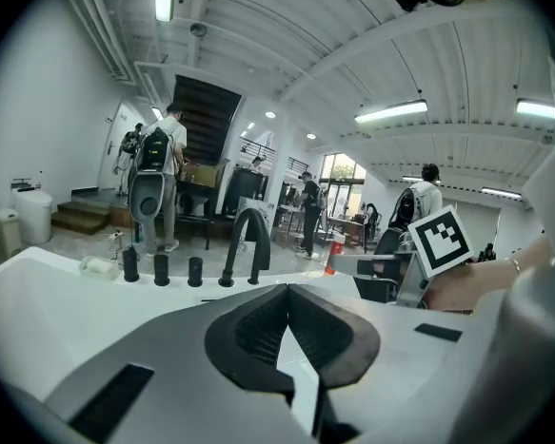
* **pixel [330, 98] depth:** 87.2 inches
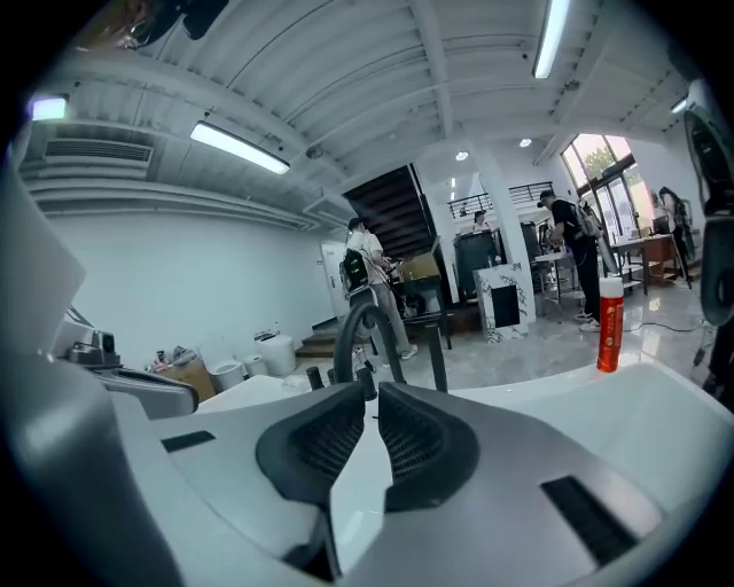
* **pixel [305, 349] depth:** 124.4 inches
